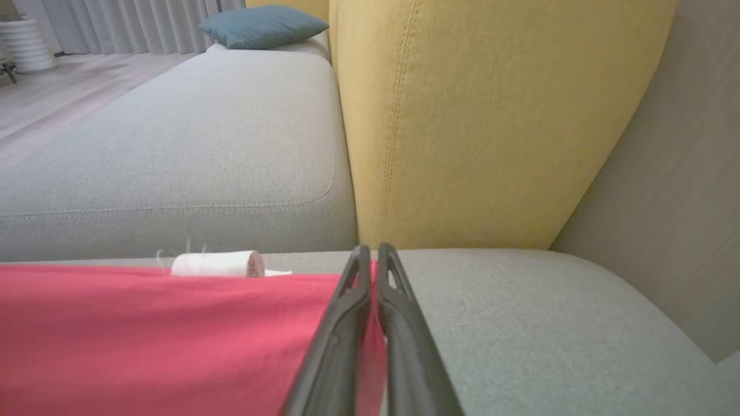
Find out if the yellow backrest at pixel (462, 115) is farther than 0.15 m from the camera Yes
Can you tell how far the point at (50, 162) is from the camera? Around 40.1 cm
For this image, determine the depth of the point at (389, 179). Around 33.9 cm
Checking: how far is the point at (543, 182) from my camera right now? Around 34.2 cm
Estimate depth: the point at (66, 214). Around 35.7 cm
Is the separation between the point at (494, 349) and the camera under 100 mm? No
